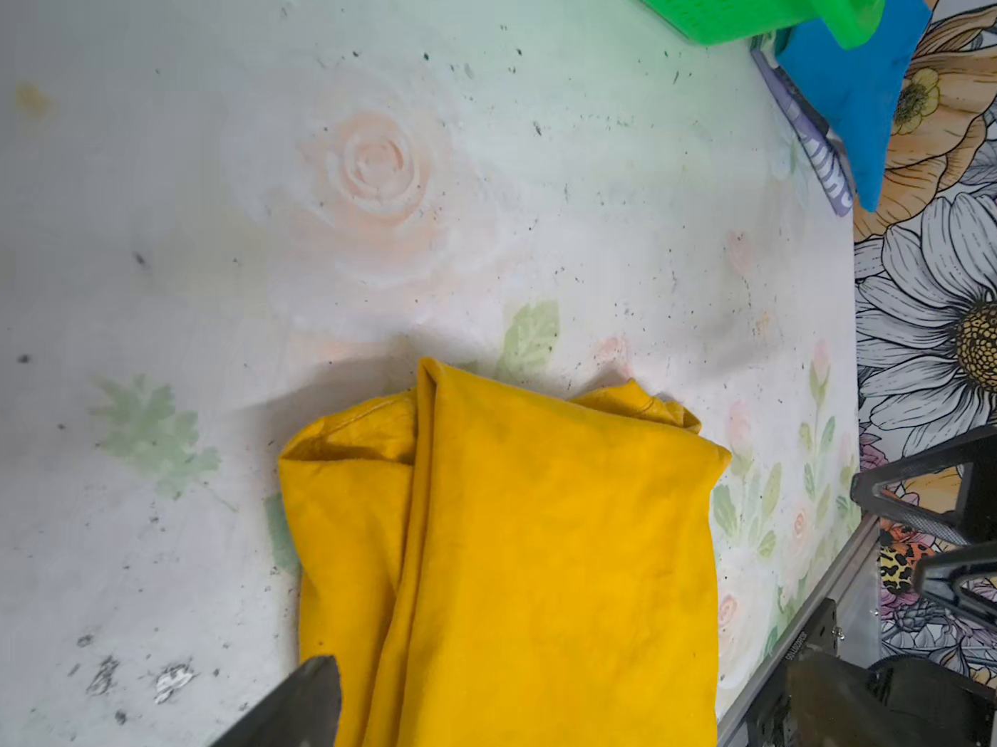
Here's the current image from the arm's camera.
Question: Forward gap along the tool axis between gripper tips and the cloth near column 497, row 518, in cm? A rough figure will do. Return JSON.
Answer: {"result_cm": 9}

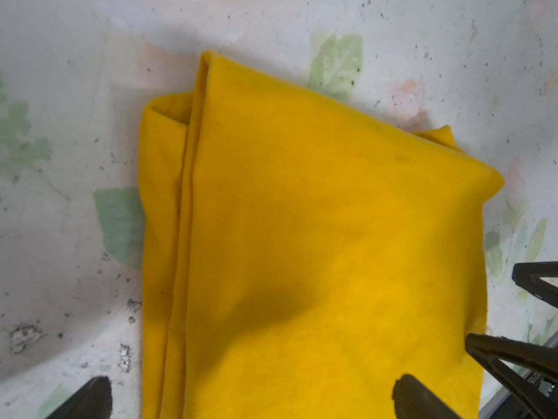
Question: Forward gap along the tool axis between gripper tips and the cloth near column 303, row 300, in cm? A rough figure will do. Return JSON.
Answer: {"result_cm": 4}

